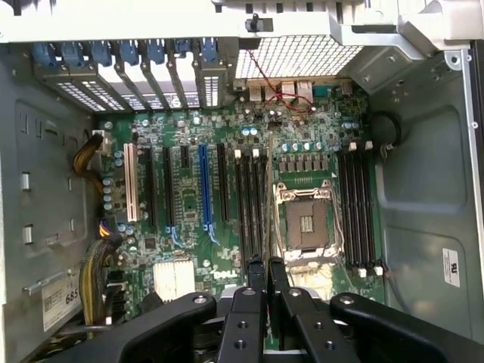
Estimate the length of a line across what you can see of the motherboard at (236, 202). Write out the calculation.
Actual size ≈ 32.1 cm
Edges: (103, 213), (375, 192)
Apparent size = √((375 - 103)² + (213 - 192)²) = 273 px
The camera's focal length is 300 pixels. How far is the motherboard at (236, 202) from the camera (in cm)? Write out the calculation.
Distance = focal length · actual size / apparent size = 300 · 32.1 / 273 = 35.3 cm
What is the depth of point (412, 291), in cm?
30.8
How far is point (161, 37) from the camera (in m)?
0.20
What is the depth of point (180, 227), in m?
0.34
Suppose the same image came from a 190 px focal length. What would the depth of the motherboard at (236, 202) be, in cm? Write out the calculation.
Distance = focal length · actual size / apparent size = 190 · 32.1 / 273 = 22.3 cm
